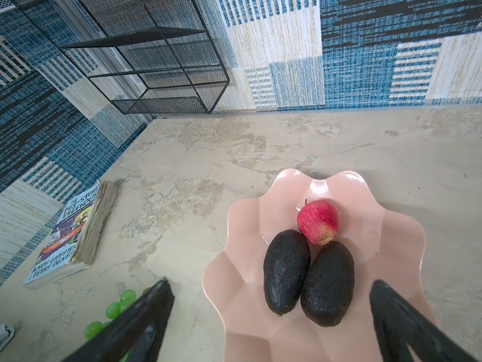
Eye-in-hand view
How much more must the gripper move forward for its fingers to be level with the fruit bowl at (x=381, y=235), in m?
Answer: 0.135 m
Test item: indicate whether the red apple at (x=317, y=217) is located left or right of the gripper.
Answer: Right
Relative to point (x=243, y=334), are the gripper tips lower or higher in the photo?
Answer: Higher
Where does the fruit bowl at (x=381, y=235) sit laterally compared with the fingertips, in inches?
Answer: Right by 5.6 in
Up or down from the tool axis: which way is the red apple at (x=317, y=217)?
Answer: Down
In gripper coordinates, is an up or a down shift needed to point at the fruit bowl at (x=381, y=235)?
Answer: Down
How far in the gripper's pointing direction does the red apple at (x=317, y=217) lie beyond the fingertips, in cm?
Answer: 14.9 cm
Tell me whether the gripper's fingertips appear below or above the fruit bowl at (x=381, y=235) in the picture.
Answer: Below
